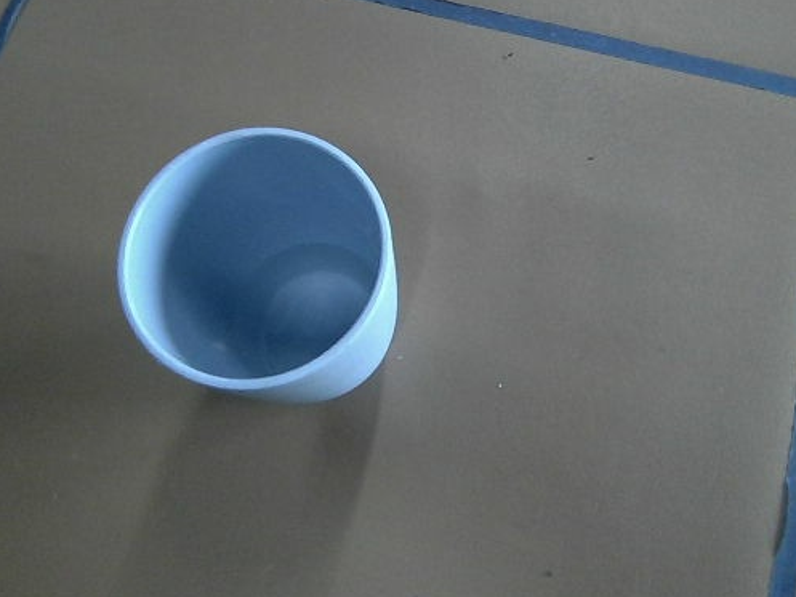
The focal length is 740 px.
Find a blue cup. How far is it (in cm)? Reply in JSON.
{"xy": [258, 263], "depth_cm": 30.2}
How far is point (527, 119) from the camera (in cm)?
34.1
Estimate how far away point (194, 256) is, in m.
0.258
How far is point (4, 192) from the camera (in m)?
0.335
